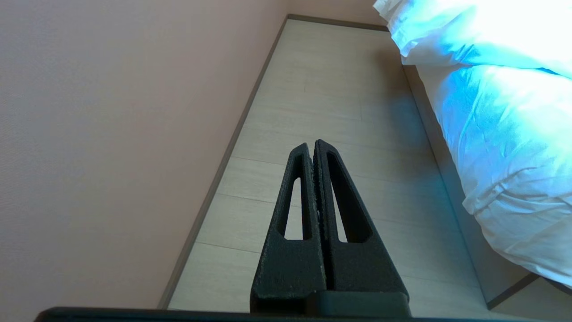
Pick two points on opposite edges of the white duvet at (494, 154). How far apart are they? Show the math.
Actual span ≈ 41.2 cm
Edges: (494, 65), (494, 249)
Span in pixels = 249 - 65 = 184 px
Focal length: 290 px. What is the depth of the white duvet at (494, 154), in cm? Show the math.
Depth = focal length × actual span / span in pixels = 290 × 41.2 / 184 = 64.9 cm
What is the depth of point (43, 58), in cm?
30.6
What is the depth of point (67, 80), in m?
0.341
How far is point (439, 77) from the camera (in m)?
0.910
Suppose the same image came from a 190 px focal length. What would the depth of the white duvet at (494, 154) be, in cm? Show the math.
Depth = focal length × actual span / span in pixels = 190 × 41.2 / 184 = 42.5 cm
